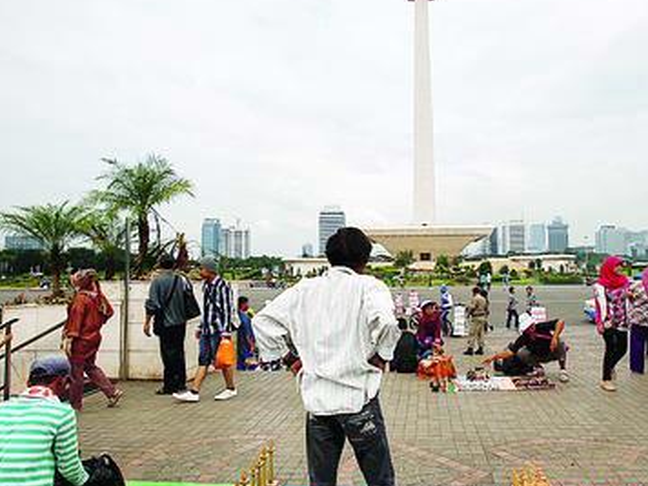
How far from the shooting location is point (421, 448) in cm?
571

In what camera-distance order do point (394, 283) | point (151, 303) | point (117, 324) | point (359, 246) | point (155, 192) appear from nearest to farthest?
point (359, 246)
point (151, 303)
point (117, 324)
point (155, 192)
point (394, 283)

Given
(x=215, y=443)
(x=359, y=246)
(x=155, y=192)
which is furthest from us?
(x=155, y=192)

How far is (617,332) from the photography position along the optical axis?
8.09 meters

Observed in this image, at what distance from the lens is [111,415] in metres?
7.63

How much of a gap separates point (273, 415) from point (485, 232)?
50124 mm

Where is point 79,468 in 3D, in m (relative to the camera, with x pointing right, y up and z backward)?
(-1.51, -1.42, -3.77)

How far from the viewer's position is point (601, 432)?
6.05m

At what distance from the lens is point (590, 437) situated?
19.2 feet

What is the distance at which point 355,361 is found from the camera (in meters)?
2.99

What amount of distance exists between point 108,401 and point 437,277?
156 ft

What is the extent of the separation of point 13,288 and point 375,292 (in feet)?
164

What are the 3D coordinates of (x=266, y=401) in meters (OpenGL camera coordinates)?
(-0.79, -2.27, -8.25)

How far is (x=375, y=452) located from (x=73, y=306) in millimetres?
6180

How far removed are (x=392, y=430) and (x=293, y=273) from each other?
72945 millimetres

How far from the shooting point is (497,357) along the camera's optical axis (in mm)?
9883

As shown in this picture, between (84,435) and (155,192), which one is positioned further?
(155,192)

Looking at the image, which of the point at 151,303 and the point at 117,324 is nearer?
the point at 151,303

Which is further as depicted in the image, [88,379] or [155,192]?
[155,192]

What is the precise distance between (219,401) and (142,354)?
2416 millimetres

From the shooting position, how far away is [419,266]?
194 ft

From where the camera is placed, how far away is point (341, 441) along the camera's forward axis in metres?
3.15

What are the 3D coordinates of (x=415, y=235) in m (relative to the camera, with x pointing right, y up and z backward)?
(8.88, 0.65, -53.34)
